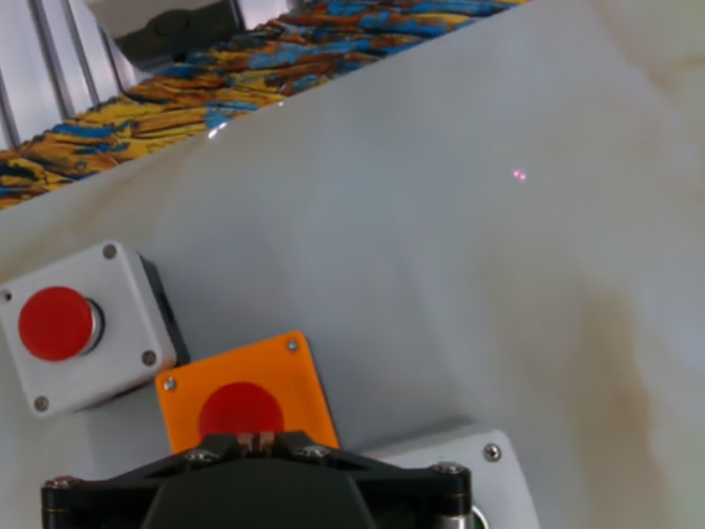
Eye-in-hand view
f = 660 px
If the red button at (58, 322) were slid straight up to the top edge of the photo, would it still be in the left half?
yes
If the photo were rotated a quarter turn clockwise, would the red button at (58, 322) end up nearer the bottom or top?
top
